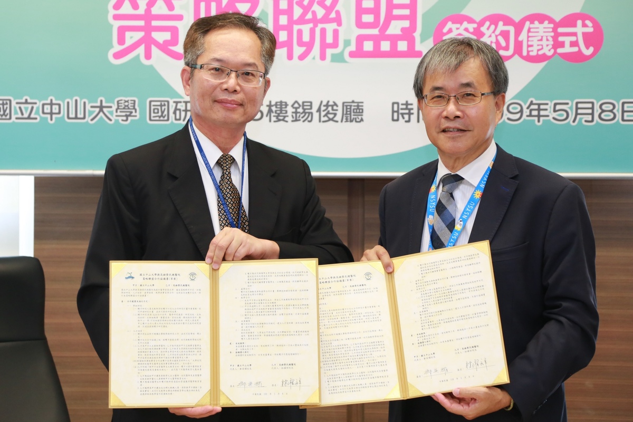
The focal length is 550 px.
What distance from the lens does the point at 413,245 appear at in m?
1.53

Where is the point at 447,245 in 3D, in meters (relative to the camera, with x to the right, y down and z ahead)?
(0.34, 0.09, 1.44)

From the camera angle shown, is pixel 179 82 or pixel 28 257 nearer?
pixel 28 257

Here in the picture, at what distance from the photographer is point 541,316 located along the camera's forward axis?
1.42 meters

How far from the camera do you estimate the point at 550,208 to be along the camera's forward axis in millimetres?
1377

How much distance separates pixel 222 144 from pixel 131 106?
3.64 ft

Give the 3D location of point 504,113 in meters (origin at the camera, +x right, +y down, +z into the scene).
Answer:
(0.85, -0.44, 2.48)

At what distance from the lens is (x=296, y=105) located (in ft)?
8.13

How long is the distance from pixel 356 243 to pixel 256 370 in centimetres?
150

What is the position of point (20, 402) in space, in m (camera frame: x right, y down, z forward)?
(-0.97, 0.63, 1.80)

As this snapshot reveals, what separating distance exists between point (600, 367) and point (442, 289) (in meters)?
1.86

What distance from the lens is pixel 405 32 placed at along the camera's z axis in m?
2.46

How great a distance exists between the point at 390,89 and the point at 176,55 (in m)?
0.98

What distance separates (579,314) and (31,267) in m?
1.72

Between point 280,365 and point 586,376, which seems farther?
point 586,376

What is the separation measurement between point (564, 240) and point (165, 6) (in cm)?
198

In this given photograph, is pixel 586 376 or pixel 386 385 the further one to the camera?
pixel 586 376

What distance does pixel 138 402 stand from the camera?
4.14 ft

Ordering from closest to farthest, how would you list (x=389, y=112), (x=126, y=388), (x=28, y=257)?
(x=126, y=388), (x=28, y=257), (x=389, y=112)

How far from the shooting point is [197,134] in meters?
1.58

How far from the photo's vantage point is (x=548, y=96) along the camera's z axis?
8.07 ft

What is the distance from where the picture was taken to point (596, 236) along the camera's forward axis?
2.67m

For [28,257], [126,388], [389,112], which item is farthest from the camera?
[389,112]
